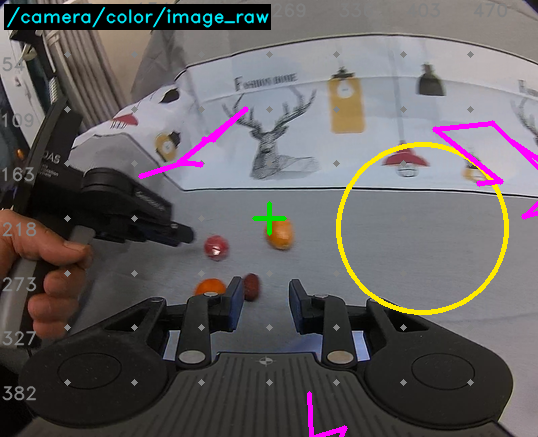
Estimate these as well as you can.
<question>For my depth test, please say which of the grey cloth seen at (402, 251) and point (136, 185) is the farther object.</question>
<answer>The grey cloth seen at (402, 251) is the farther one.</answer>
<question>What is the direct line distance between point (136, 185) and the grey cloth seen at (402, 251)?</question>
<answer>Estimated: 28.0 centimeters.</answer>
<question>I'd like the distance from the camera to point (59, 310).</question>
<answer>That's 13.1 centimeters.</answer>
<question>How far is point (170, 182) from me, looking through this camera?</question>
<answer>45.4 centimeters.</answer>
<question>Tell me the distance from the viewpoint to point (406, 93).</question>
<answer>Somewhere near 35.3 centimeters.</answer>
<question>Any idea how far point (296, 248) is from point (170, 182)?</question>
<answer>Close to 28.7 centimeters.</answer>
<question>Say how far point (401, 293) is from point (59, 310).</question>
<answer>Roughly 30.9 centimeters.</answer>
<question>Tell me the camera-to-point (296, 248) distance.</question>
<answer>It's 30.8 centimeters away.</answer>
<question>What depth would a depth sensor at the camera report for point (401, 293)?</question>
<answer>Estimated at 22.7 centimeters.</answer>
